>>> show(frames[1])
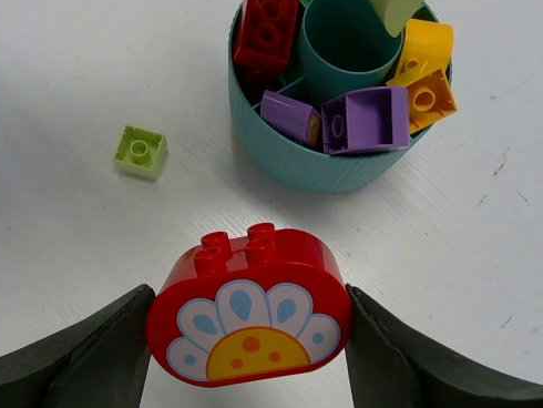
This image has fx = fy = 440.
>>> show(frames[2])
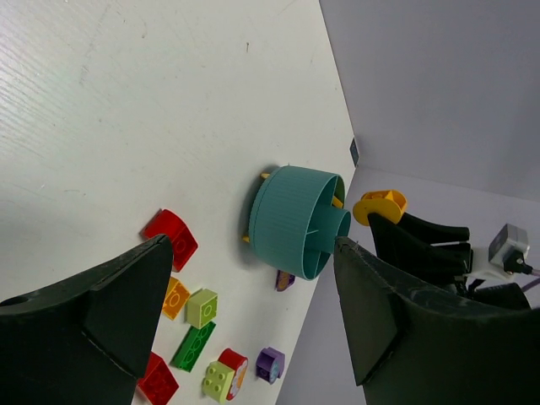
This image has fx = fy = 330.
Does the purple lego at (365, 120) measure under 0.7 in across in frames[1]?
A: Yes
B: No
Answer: B
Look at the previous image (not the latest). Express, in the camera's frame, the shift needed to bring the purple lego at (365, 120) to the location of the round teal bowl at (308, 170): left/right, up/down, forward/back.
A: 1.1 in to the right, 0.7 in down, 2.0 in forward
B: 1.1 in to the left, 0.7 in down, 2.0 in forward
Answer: B
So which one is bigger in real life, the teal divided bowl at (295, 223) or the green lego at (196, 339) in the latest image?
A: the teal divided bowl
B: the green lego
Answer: A
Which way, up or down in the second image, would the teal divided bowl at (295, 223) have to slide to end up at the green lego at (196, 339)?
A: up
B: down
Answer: B
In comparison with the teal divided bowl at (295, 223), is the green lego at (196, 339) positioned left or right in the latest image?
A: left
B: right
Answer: A
